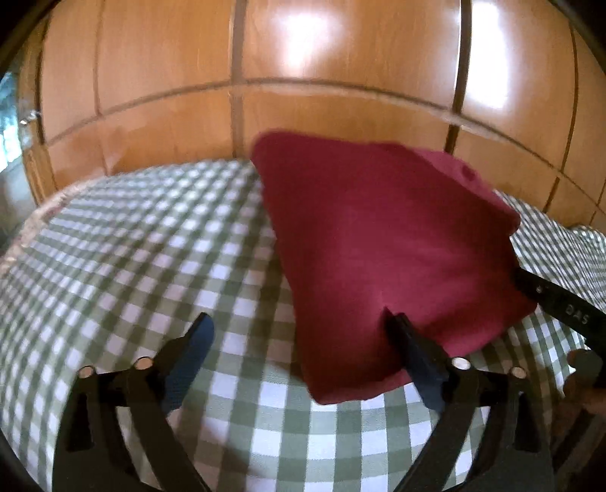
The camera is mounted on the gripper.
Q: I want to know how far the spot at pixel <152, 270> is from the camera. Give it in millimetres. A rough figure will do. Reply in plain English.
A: It's roughly 182 millimeters from the lens.
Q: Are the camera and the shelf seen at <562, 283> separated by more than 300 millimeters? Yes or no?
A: I can't answer that: there isn't a shelf in the photo.
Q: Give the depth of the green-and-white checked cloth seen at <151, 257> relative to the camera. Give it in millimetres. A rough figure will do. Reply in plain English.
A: Depth: 194 millimeters.
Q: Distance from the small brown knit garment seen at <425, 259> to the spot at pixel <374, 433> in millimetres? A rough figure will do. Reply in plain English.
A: I can't find the small brown knit garment in this picture.
